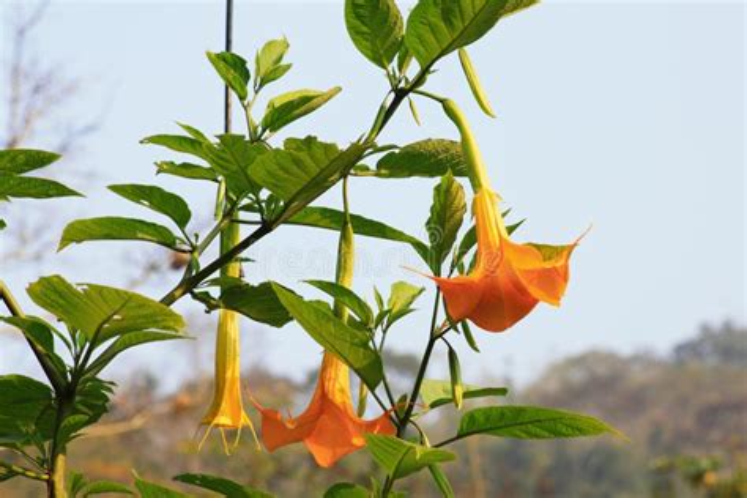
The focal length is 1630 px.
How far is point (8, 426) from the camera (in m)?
1.728
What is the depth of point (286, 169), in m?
1.586
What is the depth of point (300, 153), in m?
1.566
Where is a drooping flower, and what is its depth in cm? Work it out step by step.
Location: (500, 257)
Endpoints: (451, 101), (516, 322)
Size in the image = √((516 - 451)² + (322 - 101)²) = 230 px
True size ≈ 20.5 cm
Distance = focal length × true size / size in the image = 1630 × 20.5 / 230 = 145.3 cm
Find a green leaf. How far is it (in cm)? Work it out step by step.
Location: (530, 423)
Endpoints: (460, 421), (620, 434)
Size in the image = √((620 - 460)² + (434 - 421)²) = 161 px
True size ≈ 15.7 cm
Distance = focal length × true size / size in the image = 1630 × 15.7 / 161 = 159.0 cm
